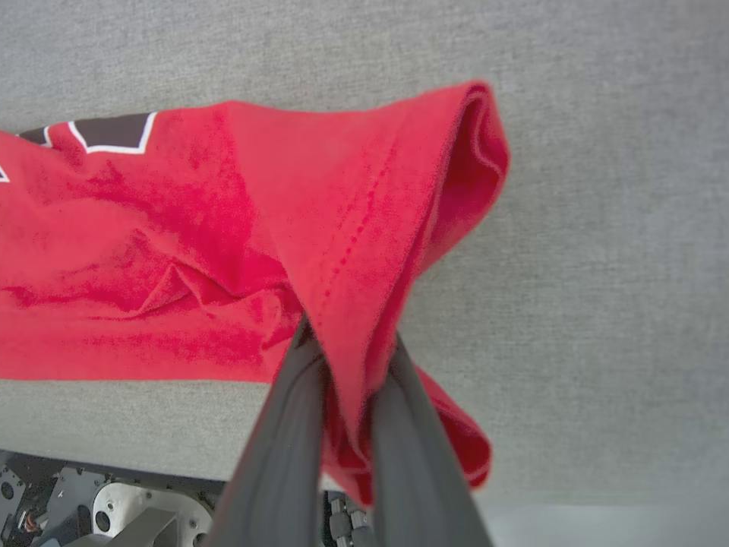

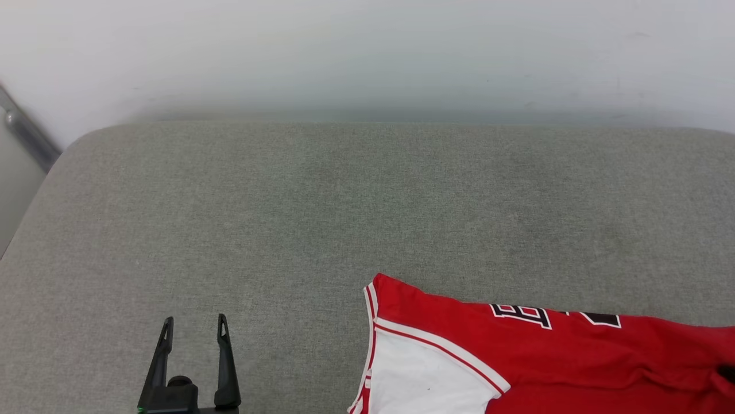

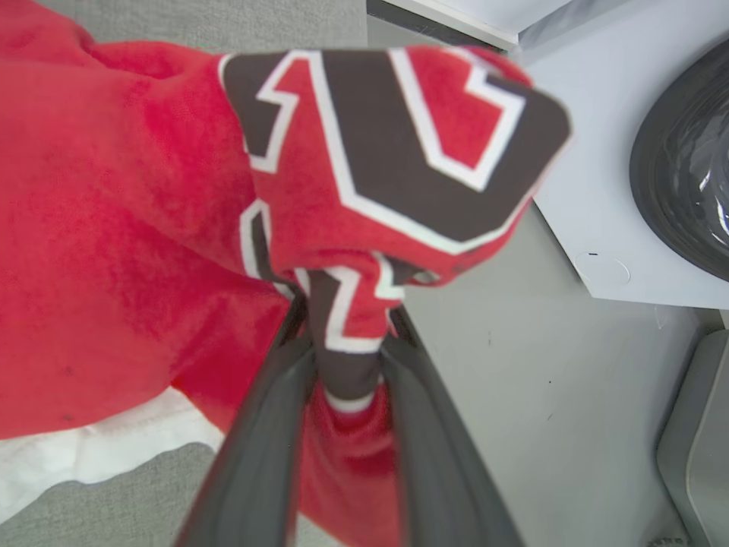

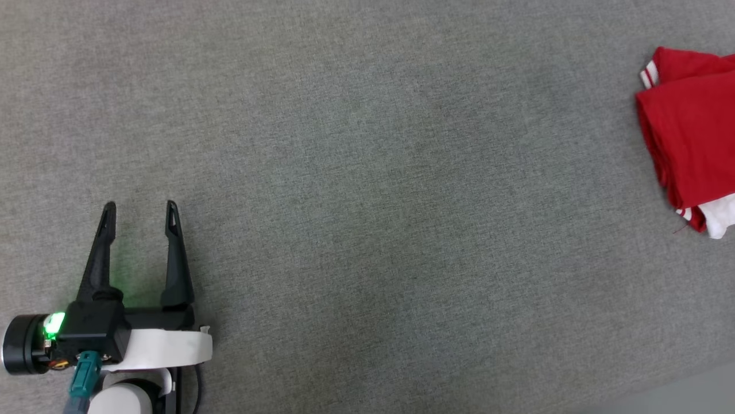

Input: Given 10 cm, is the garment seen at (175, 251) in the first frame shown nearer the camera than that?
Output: no
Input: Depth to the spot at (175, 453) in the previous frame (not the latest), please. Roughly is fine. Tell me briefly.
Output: Close to 16 cm.
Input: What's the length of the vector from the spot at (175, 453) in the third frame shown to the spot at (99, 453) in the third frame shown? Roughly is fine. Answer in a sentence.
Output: It comes to 3 cm.
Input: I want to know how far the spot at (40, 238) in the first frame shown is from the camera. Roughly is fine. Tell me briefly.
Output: Around 17 cm.
